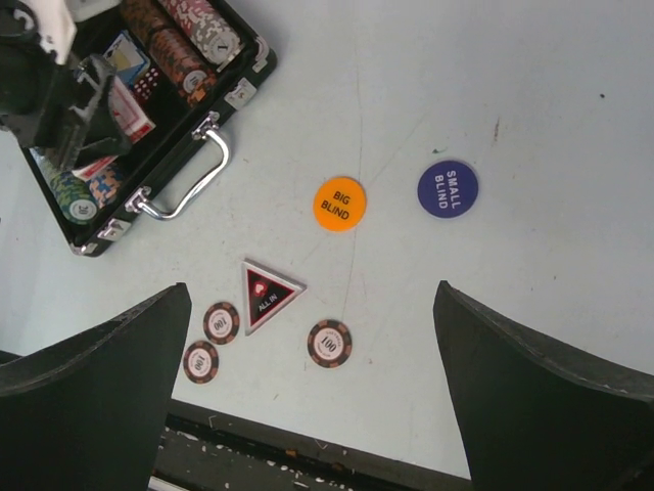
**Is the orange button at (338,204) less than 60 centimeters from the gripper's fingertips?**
yes

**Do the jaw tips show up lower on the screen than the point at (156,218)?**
Yes.

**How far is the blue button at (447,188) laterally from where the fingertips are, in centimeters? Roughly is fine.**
Compared with the fingertips, the blue button at (447,188) sits off to the side by 11 centimeters right.

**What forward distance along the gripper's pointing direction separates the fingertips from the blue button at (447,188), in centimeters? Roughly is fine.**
The axial distance from the jaws to the blue button at (447,188) is 18 centimeters.

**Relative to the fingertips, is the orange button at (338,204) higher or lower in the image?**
The orange button at (338,204) is higher in the image.

